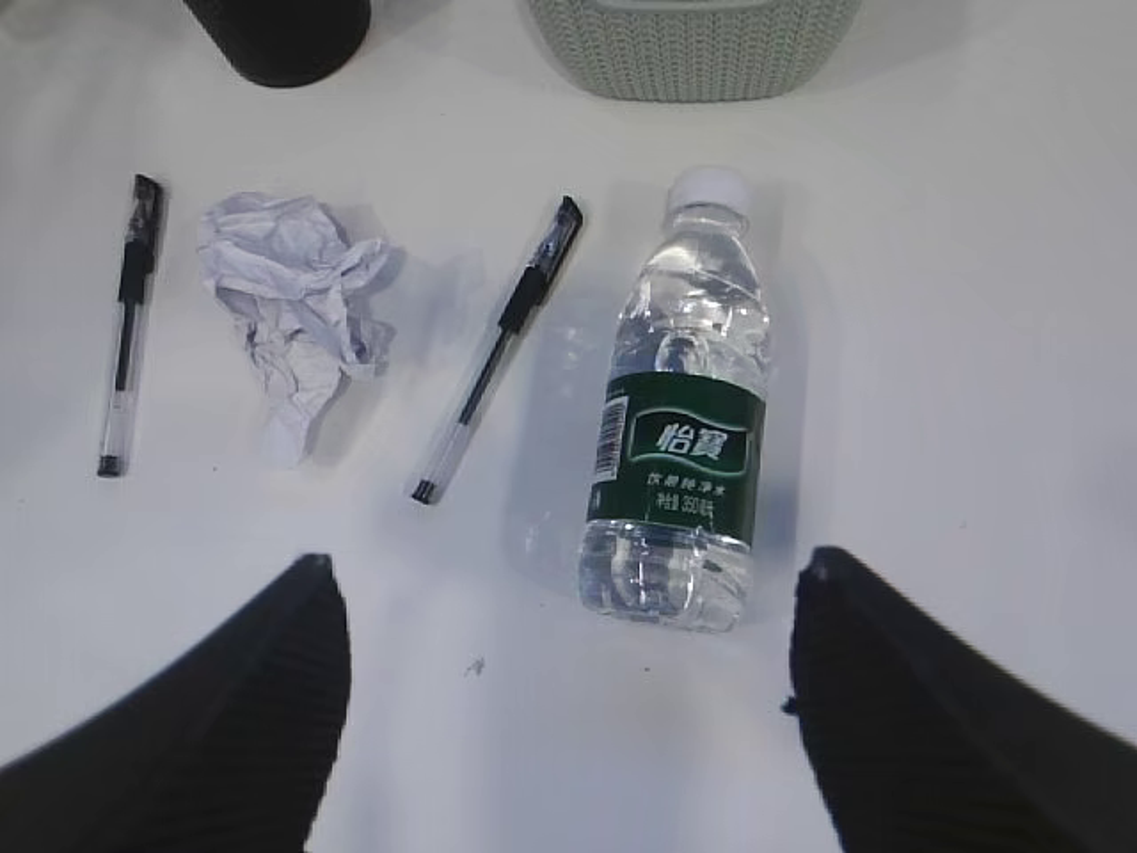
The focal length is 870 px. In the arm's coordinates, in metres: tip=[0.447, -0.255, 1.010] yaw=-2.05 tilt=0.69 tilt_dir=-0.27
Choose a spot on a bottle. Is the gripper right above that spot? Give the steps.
Bottle: pixel (684, 454)
Going straight down, the gripper lands at: (638, 595)
Error right in the image ≈ 0.016 m
Error up in the image ≈ 0.047 m
Image right, in the arm's axes = (cos(yaw), sin(yaw)) = (cos(-2.05), sin(-2.05)) = (-0.461, -0.887)
Image up, in the arm's axes = (-sin(yaw), cos(yaw)) = (0.887, -0.461)
Move = error right × image right + error up × image up = 0.016 × (-0.461, -0.887) + 0.047 × (0.887, -0.461) = (0.034, -0.036) m
New position = tip + move = (0.447, -0.255) + (0.034, -0.036) = (0.481, -0.291) m
Distance to move = √(0.034² + (-0.036)²) = 0.050 m
Lined up (within 0.02 m)? 0.050 ≥ 0.02, so no
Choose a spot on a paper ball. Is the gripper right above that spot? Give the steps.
Paper ball: pixel (294, 311)
Going straight down, the gripper lands at: (638, 595)
Error right in the image ≈ -0.138 m
Error up in the image ≈ 0.113 m
Image right, in the arm's axes = (cos(yaw), sin(yaw)) = (cos(-2.05), sin(-2.05)) = (-0.461, -0.887)
Image up, in the arm's axes = (-sin(yaw), cos(yaw)) = (0.887, -0.461)
Move = error right × image right + error up × image up = -0.138 × (-0.461, -0.887) + 0.113 × (0.887, -0.461) = (0.164, 0.070) m
New position = tip + move = (0.447, -0.255) + (0.164, 0.070) = (0.611, -0.185) m
Distance to move = √(0.164² + 0.070²) = 0.178 m
Lined up (within 0.02 m)? 0.178 ≥ 0.02, so no
